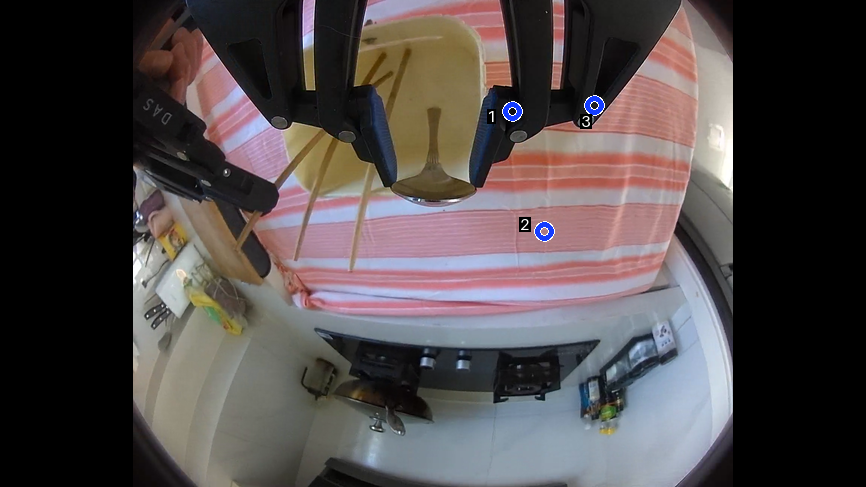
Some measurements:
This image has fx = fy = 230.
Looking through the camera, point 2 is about 30.8 cm away.
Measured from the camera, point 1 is 6.8 cm away.
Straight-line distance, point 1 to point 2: 27.6 cm.
